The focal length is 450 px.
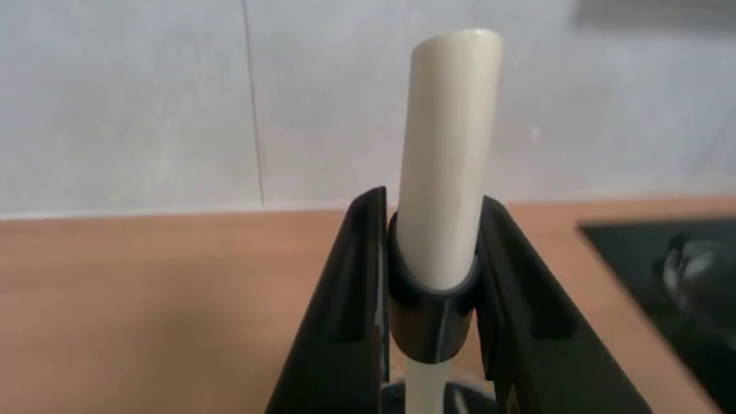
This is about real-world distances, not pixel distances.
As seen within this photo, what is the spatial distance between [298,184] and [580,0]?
48.5cm

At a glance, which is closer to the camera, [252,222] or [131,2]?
[131,2]

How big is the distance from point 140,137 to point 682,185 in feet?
3.336

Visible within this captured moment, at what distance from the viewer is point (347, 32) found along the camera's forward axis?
1.899 feet

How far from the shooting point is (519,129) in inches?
28.58

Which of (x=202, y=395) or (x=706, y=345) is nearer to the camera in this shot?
(x=202, y=395)

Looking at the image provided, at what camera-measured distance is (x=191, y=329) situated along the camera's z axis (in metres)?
0.497

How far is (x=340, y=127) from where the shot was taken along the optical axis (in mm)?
662

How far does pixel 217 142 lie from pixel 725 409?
75.0cm

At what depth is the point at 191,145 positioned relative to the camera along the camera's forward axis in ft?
2.092

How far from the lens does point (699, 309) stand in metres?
0.623

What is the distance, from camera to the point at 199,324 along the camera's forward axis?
504 mm

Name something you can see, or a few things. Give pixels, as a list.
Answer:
- cream handle (446,137)

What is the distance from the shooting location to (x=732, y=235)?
79.5cm

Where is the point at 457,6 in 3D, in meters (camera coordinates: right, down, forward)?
(0.118, -0.262, 0.583)

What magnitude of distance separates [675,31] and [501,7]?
1.000 ft

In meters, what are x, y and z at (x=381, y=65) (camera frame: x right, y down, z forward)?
(0.020, -0.192, 0.613)

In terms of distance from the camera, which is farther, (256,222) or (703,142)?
(703,142)
